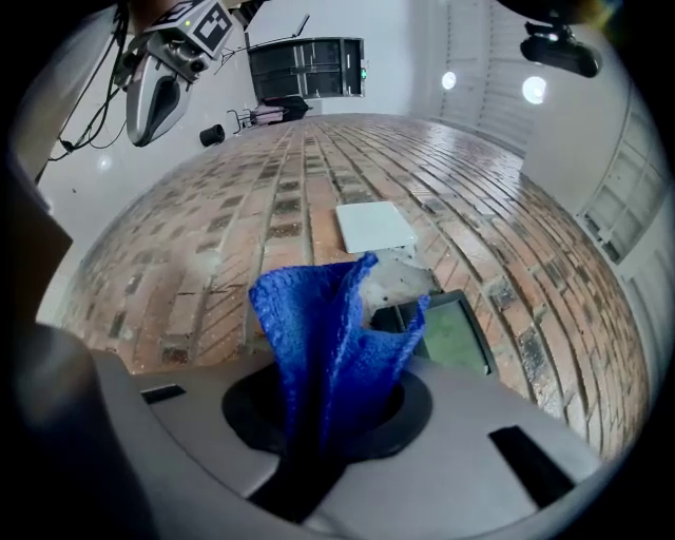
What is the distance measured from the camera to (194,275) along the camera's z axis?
0.168 meters

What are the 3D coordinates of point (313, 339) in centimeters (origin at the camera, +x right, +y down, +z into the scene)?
(-1.1, 3.4, 7.0)

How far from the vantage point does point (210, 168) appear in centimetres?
53.3

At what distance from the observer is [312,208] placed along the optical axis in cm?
24.1

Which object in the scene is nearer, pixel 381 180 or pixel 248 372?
pixel 248 372

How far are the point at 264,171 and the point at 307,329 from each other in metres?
0.466

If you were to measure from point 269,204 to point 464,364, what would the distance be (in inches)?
13.08

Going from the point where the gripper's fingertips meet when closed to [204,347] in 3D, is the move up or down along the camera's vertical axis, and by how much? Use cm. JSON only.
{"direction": "down", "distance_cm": 2.4}

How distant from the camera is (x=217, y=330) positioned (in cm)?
12.6

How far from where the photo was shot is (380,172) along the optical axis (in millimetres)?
327

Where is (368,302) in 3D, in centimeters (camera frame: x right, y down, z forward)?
(2.8, 3.3, 14.1)

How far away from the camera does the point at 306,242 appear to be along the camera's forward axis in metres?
0.194

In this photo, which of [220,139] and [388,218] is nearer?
[388,218]

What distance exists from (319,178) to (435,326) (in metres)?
0.333

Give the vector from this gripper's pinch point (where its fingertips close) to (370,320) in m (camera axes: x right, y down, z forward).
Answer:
(0.035, -0.007, 0.024)

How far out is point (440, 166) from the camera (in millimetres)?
374

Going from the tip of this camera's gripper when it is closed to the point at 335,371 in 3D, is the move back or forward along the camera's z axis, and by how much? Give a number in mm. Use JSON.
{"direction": "back", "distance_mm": 45}

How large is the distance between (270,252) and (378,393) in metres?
0.178

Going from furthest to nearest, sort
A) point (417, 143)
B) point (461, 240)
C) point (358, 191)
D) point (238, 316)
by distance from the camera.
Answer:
point (417, 143)
point (358, 191)
point (461, 240)
point (238, 316)

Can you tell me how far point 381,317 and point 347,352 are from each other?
0.062 metres

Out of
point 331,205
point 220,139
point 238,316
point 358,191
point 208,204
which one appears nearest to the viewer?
point 238,316

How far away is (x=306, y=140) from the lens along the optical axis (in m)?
0.615

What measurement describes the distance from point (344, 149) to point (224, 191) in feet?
1.309

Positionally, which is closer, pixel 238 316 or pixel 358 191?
pixel 238 316

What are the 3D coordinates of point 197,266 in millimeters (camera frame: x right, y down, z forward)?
(-193, 0, 178)

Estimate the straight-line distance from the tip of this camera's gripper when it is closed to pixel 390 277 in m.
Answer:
0.089

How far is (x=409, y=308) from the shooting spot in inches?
4.83
